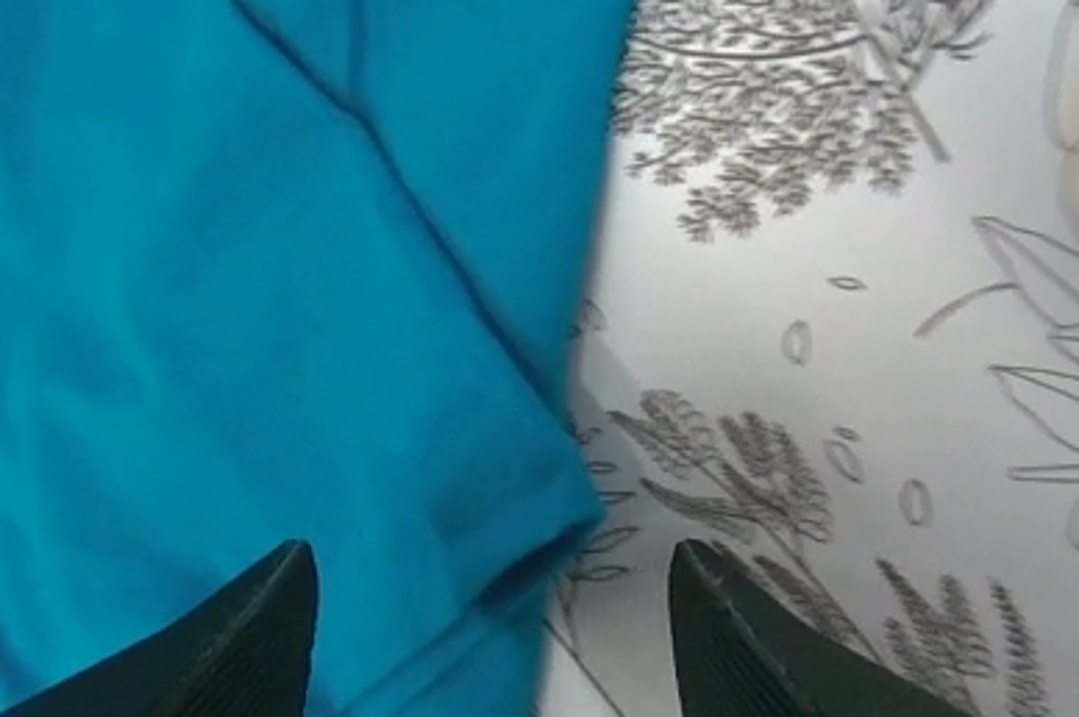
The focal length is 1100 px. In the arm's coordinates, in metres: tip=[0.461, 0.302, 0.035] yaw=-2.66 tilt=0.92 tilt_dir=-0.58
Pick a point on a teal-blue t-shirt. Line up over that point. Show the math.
Teal-blue t-shirt: pixel (196, 70)
Where the gripper would land: (534, 549)
Error right in the picture ≈ -0.061 m
Error up in the picture ≈ 0.074 m
Picture right, in the arm's axes = (cos(yaw), sin(yaw)) = (cos(-2.66), sin(-2.66)) = (-0.886, -0.463)
Picture up, in the arm's axes = (-sin(yaw), cos(yaw)) = (0.463, -0.886)
Move = error right × picture right + error up × picture up = -0.061 × (-0.886, -0.463) + 0.074 × (0.463, -0.886) = (0.088, -0.037) m
Goal = tip + move = (0.461, 0.302) + (0.088, -0.037) = (0.549, 0.265) m
Distance to move = √(0.088² + (-0.037)²) = 0.095 m
Lined up before moving (within 0.02 m)? 0.095 ≥ 0.02, so no
